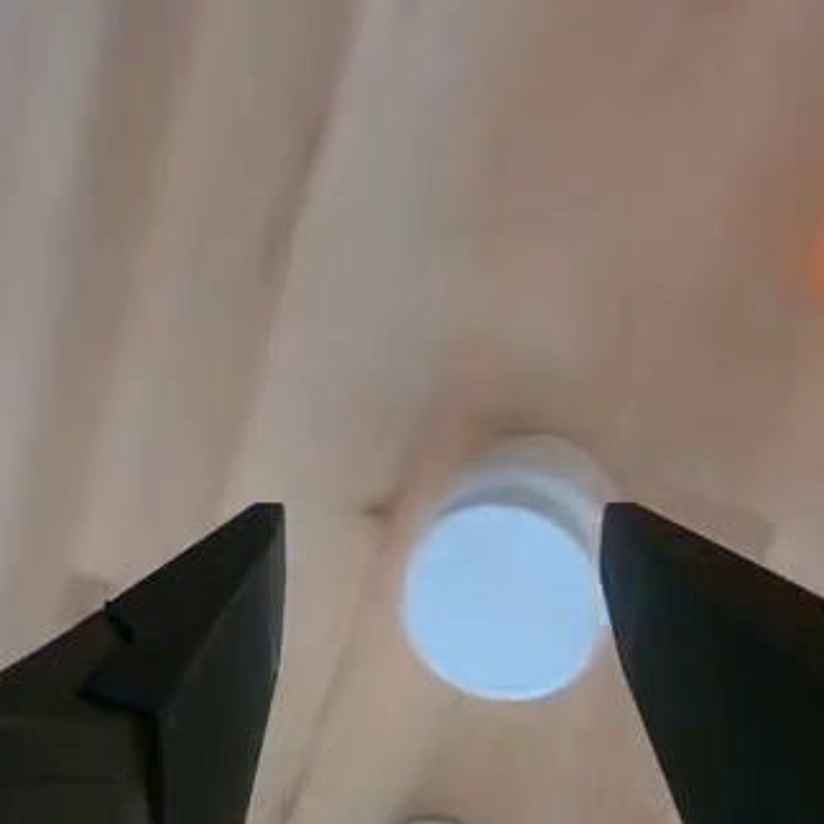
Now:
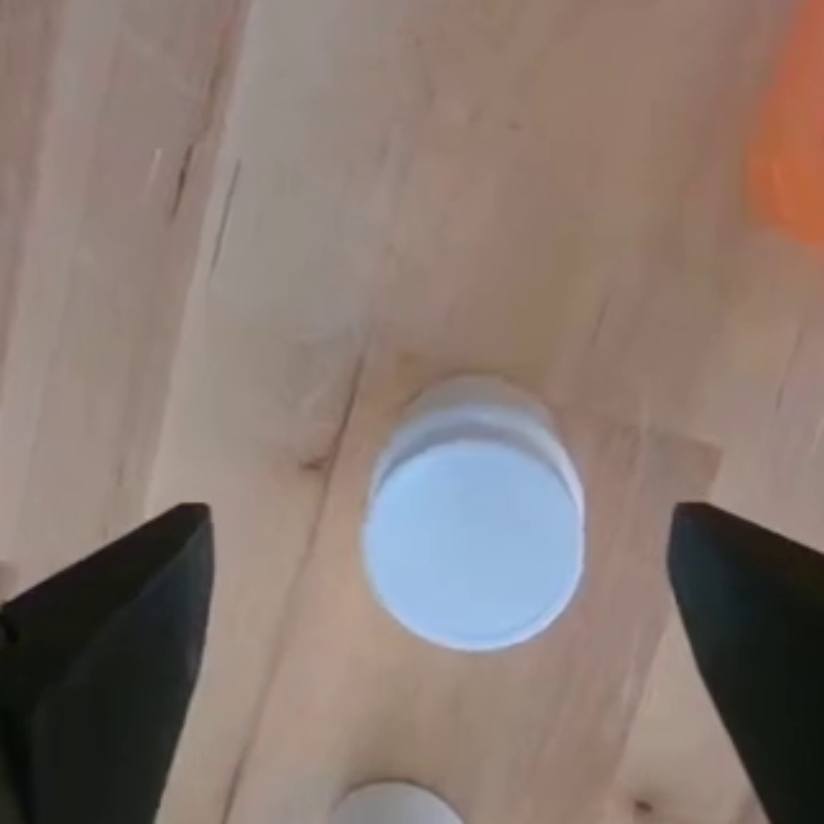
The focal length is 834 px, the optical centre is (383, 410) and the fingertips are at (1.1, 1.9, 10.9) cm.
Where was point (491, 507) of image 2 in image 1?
[520, 564]
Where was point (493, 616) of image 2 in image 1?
[518, 664]
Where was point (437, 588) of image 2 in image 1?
[464, 637]
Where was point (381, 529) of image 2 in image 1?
[415, 580]
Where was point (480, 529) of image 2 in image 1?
[508, 584]
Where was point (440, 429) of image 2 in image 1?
[491, 486]
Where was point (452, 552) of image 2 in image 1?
[480, 604]
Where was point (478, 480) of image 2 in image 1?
[508, 539]
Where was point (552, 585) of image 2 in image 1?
[573, 638]
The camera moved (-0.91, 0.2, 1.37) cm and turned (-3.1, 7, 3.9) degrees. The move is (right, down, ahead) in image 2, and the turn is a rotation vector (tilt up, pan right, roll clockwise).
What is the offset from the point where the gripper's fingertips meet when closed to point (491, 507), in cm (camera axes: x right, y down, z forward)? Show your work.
In image 1: (520, 564)
Lens distortion: small
Without the rotation = (520, 564) rotated by (3.1, -7, -3.9) degrees = (425, 510)
Disparity in x = 425 - 491 = -66 px
Pixels from centre = 425 - 383 = 42 px
Depth = (focal length * move right - pixels from centre * move ahead) / disparity = (834 * (-0.91) - 42 * 1.37) / (-66) = (-758.94 - 57.54) / (-66) = -816.48 / (-66) = 12.4 cm
Right of the camera = (x - centre x) * depth / focal length = (491 - 383) * 12.4 / 834 = 1.6 cm
Down from the camera = (y - centre y) * depth / focal length = (507 - 410) * 12.4 / 834 = 1.4 cm
From the fingertips = (right, down, depth) - fingertips = (1.6, 1.4, 12.4) - (1.1, 1.9, 10.9) = (0.5, -0.5, 1.5) cm
If I closed now, would that point be between the fingertips? no
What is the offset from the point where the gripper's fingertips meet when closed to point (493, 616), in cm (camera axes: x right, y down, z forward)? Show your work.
In image 1: (518, 664)
Lens distortion: small
Without the rotation = (518, 664) rotated by (3.1, -7, -3.9) degrees = (429, 606)
Disparity in x = 429 - 493 = -64 px
Pixels from centre = 429 - 383 = 46 px
Depth = (focal length * move right - pixels from centre * move ahead) / disparity = (834 * (-0.91) - 46 * 1.37) / (-64) = (-758.94 - 63.02) / (-64) = -821.96 / (-64) = 12.8 cm
Right of the camera = (x - centre x) * depth / focal length = (493 - 383) * 12.8 / 834 = 1.7 cm
Down from the camera = (y - centre y) * depth / focal length = (616 - 410) * 12.8 / 834 = 3.2 cm
From the fingertips = (right, down, depth) - fingertips = (1.7, 3.2, 12.8) - (1.1, 1.9, 10.9) = (0.6, 1.3, 1.9) cm
If I closed now, would that point be between the fingertips? no
